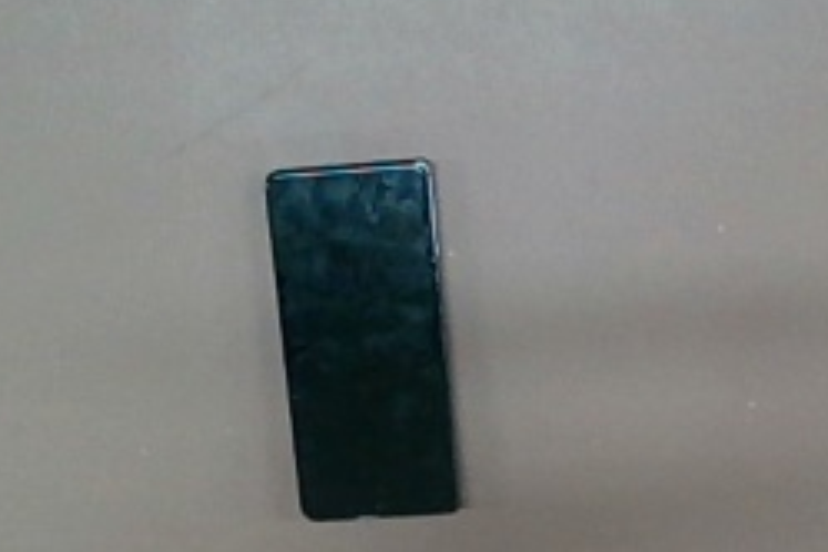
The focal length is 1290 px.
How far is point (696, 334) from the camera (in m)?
0.571
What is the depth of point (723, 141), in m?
0.553
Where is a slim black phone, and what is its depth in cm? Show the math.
Position in the image: (357, 257)
Edges: (347, 167), (382, 515)
Span in the image = √((382 - 347)² + (515 - 167)²) = 350 px
Actual span ≈ 15.6 cm
Distance = focal length × actual span / span in the image = 1290 × 15.6 / 350 = 57.5 cm
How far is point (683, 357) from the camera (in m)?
0.573
